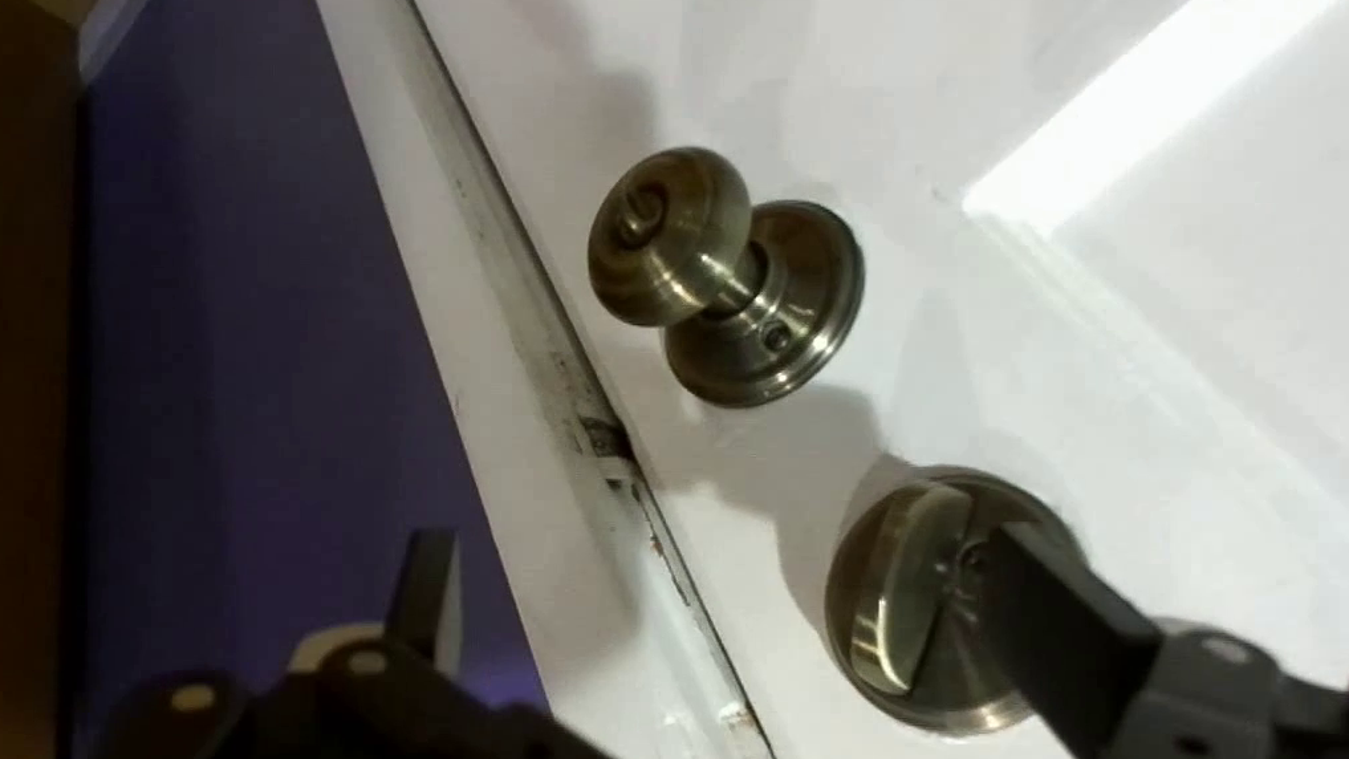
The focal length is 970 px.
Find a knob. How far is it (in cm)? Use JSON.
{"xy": [712, 270], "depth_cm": 25.8}
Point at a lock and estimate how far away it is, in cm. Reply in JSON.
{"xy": [907, 644], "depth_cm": 22.5}
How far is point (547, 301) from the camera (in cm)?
37.7
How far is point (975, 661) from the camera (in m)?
0.220
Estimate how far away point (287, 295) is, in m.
0.527
